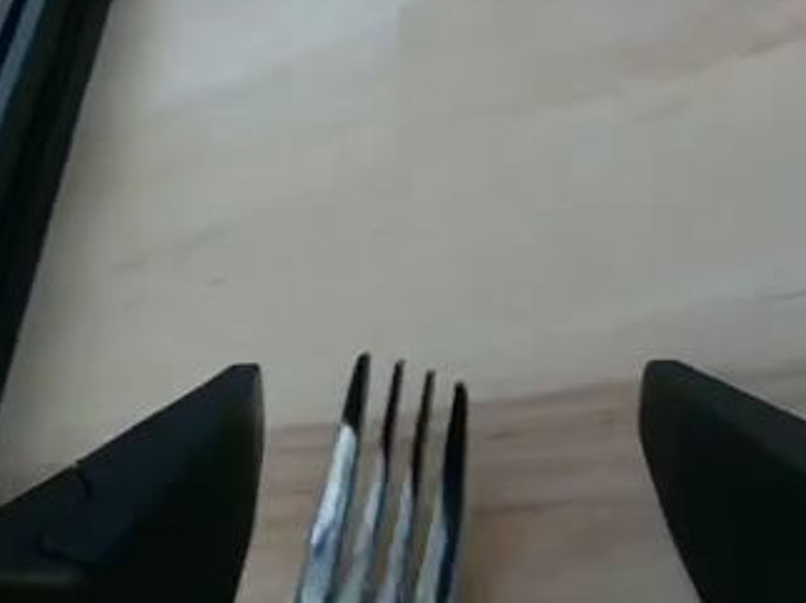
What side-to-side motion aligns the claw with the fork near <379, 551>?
Probably 0.4in left.

